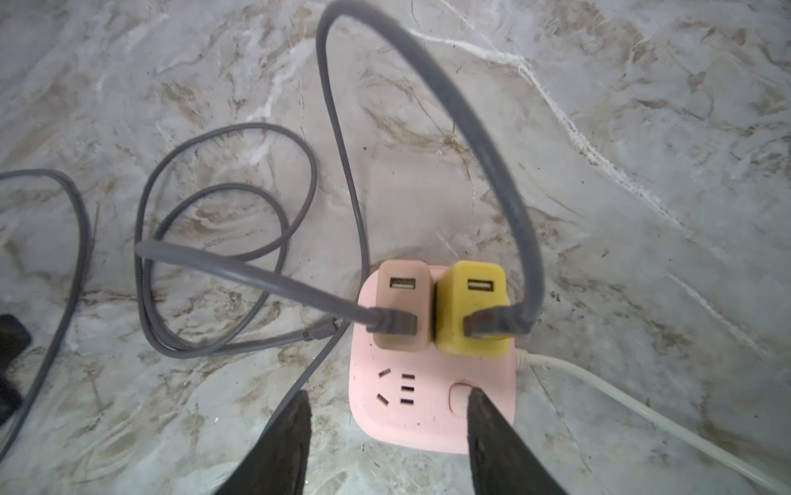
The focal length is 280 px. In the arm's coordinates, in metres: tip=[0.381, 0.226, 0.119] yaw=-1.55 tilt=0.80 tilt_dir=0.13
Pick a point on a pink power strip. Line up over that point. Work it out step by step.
Pink power strip: at (408, 389)
Going straight down, the gripper lands at: (404, 381)
Error right in the picture ≈ 0.002 m
Error up in the picture ≈ -0.004 m
Picture right, in the arm's axes = (cos(yaw), sin(yaw)) = (cos(-1.55), sin(-1.55)) = (0.021, -1.000)
Picture up, in the arm's axes = (-sin(yaw), cos(yaw)) = (1.000, 0.021)
Move = error right * picture right + error up * picture up = 0.002 * (0.021, -1.000) + (-0.004) * (1.000, 0.021) = (-0.004, -0.002) m
Goal = tip + move = (0.381, 0.226) + (-0.004, -0.002) = (0.377, 0.224) m
Distance to move = sqrt((-0.004)^2 + (-0.002)^2) = 0.004 m
Already lined up (within 0.02 m)? 0.004 < 0.02, so yes
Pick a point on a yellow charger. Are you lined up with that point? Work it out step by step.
Yellow charger: at (471, 287)
Going straight down, the gripper lands at: (404, 381)
Error right in the picture ≈ 0.034 m
Error up in the picture ≈ 0.042 m
Picture right, in the arm's axes = (cos(yaw), sin(yaw)) = (cos(-1.55), sin(-1.55)) = (0.021, -1.000)
Picture up, in the arm's axes = (-sin(yaw), cos(yaw)) = (1.000, 0.021)
Move = error right * picture right + error up * picture up = 0.034 * (0.021, -1.000) + 0.042 * (1.000, 0.021) = (0.043, -0.033) m
Goal = tip + move = (0.381, 0.226) + (0.043, -0.033) = (0.424, 0.193) m
Distance to move = sqrt(0.043^2 + (-0.033)^2) = 0.054 m
Lined up (within 0.02 m)? 0.054 >= 0.02, so no
